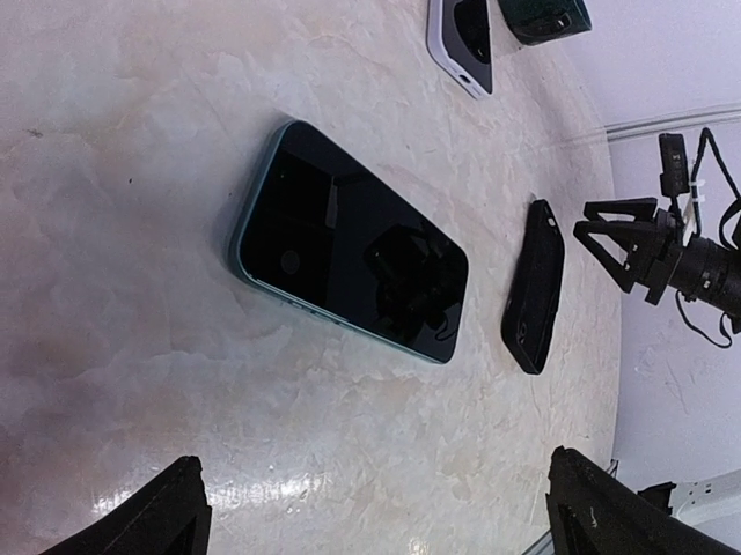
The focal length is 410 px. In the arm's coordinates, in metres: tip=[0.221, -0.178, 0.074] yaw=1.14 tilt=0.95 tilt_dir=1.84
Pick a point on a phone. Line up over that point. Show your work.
Phone: pixel (325, 237)
Going straight down, the gripper lands at: (241, 428)
Gap right in the picture ≈ 0.035 m
Gap up in the picture ≈ 0.074 m
Picture right, in the arm's axes = (cos(yaw), sin(yaw)) = (cos(1.14), sin(1.14)) = (0.418, 0.909)
Picture up, in the arm's axes = (-sin(yaw), cos(yaw)) = (-0.909, 0.418)
Move = gap right · picture right + gap up · picture up = 0.035 · (0.418, 0.909) + 0.074 · (-0.909, 0.418) = (-0.053, 0.063) m
Target = tip + move = (0.221, -0.178) + (-0.053, 0.063) = (0.168, -0.115) m
Distance to move = √((-0.053)² + 0.063²) = 0.082 m
Lined up before moving (within 0.02 m)? 0.082 ≥ 0.02, so no
